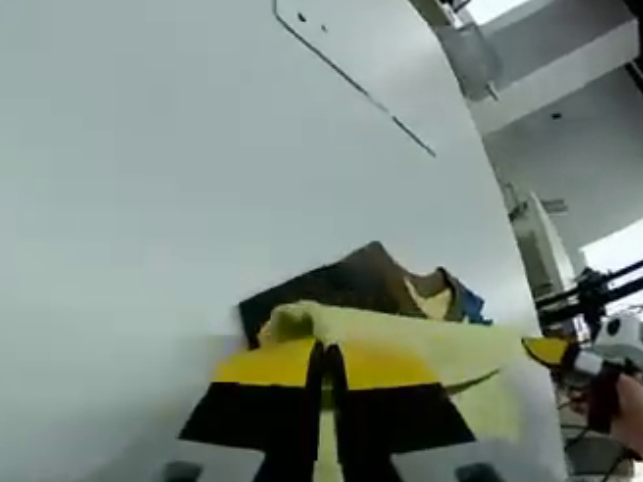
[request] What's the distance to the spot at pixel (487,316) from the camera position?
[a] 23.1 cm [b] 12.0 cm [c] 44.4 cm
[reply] c
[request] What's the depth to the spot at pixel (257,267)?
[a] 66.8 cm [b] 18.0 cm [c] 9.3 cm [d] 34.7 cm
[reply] b
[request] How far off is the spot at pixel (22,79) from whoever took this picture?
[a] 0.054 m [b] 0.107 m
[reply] b
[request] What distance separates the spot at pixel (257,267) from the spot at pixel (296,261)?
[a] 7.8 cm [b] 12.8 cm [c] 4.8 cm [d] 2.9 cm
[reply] d
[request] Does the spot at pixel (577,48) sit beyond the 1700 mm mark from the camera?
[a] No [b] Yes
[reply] b
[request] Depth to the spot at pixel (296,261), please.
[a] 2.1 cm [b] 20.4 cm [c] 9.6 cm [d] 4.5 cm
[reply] b
